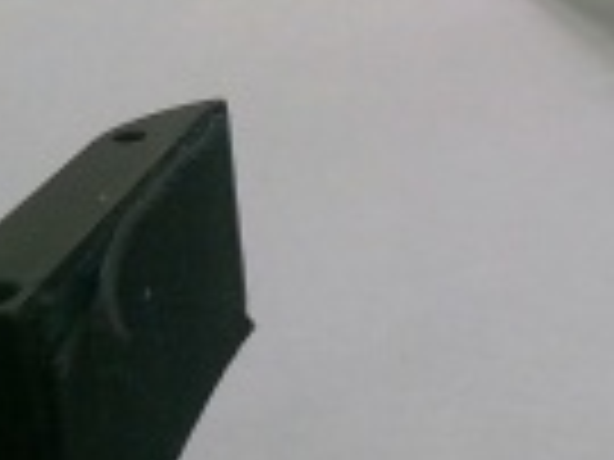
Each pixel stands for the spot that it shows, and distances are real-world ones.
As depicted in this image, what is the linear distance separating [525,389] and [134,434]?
14.0 centimetres

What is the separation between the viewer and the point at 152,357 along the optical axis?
0.09m

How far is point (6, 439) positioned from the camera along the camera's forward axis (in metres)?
0.07

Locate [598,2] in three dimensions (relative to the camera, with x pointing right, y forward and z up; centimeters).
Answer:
(11.7, 38.3, 9.2)

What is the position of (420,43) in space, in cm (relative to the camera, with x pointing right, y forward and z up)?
(4.1, 35.7, 6.8)

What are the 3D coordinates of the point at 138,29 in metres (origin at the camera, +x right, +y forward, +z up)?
(-0.059, 0.374, 0.073)

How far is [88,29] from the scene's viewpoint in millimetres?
374

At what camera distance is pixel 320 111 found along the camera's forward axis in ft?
1.04

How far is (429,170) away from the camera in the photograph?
0.28 meters

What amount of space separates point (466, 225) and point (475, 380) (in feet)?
0.19

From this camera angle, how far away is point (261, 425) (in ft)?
0.68

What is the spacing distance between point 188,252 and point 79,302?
0.02 m

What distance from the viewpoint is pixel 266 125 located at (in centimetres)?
31.0

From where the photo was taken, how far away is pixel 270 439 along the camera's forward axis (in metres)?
0.20

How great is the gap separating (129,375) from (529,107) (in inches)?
9.92

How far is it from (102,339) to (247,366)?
0.477 ft

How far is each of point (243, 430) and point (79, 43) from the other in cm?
20.0

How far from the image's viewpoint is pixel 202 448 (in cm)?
20.4
